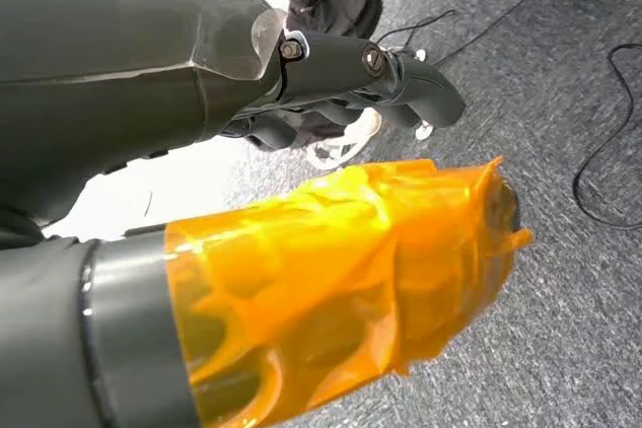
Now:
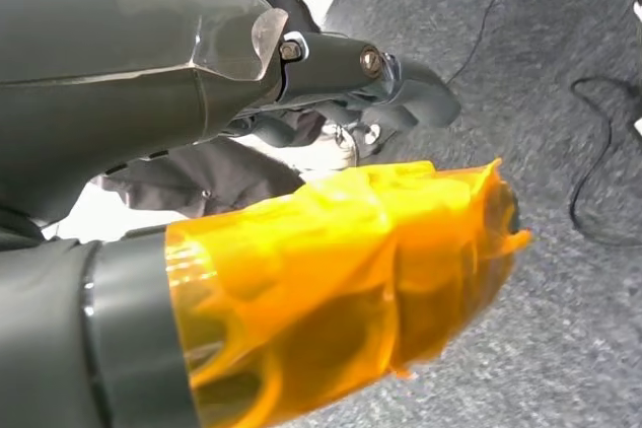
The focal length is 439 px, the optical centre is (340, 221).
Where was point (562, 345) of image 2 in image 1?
[533, 301]
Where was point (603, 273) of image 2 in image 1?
[585, 244]
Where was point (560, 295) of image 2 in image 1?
[543, 256]
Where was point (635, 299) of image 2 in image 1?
[604, 274]
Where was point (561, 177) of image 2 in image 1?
[577, 144]
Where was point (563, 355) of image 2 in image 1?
[530, 307]
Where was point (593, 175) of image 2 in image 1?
[606, 149]
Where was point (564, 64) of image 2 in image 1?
[617, 22]
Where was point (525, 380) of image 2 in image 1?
[494, 321]
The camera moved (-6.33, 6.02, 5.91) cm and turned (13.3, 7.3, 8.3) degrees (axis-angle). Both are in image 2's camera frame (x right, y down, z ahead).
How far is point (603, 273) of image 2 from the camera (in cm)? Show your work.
In image 1: (585, 244)
Lens distortion: small
Corrected for the turn = (585, 244) rotated by (-13.3, -7.3, -8.3) degrees = (530, 313)
Parallax in x = 530 − 603 = -73 px
Pixels from centre = 530 − 340 = 190 px
Depth = (focal length × move right − pixels from centre × move ahead) ÷ parallax = (439 × (-6.33) − 190 × 5.91) ÷ (-73) = (-2778.87 − 1122.9) ÷ (-73) = -3901.77 ÷ (-73) = 53.4 cm
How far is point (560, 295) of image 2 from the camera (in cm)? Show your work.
In image 1: (543, 256)
Lens distortion: small
Corrected for the turn = (543, 256) rotated by (-13.3, -7.3, -8.3) degrees = (495, 332)
Parallax in x = 495 − 560 = -65 px
Pixels from centre = 495 − 340 = 155 px
Depth = (focal length × move right − pixels from centre × move ahead) ÷ parallax = (439 × (-6.33) − 155 × 5.91) ÷ (-65) = (-2778.87 − 916.05) ÷ (-65) = -3694.92 ÷ (-65) = 56.8 cm
